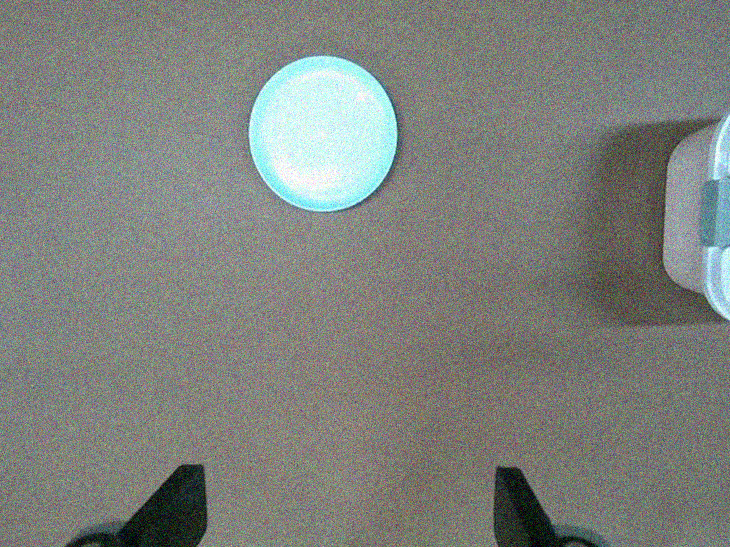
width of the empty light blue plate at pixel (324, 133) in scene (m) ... 0.19
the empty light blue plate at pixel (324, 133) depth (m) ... 0.62
